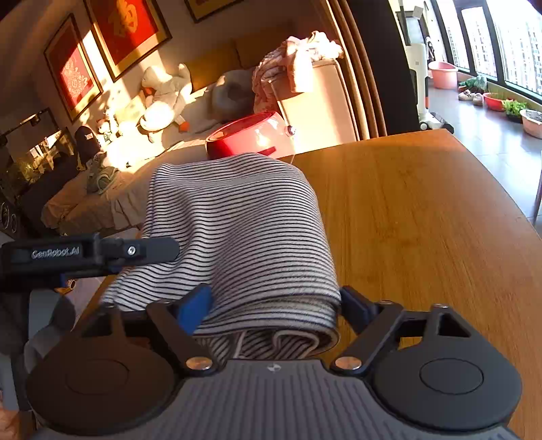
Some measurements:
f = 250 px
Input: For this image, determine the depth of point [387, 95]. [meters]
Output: 1.051
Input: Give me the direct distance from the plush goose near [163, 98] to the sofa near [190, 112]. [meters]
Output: 0.278
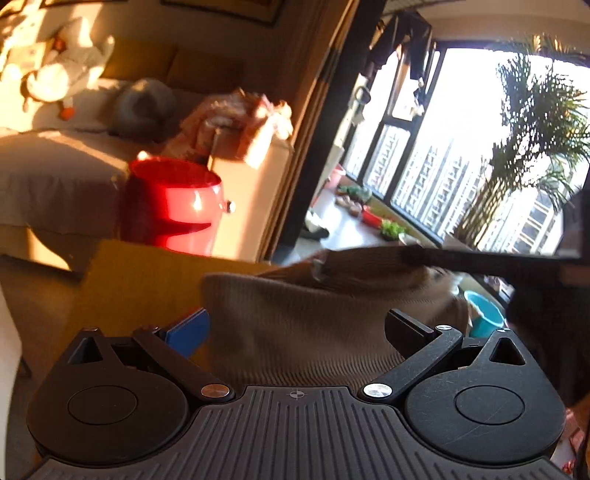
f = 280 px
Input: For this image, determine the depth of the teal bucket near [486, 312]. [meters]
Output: 1.454
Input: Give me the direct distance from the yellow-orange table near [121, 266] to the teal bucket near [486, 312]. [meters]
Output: 1.915
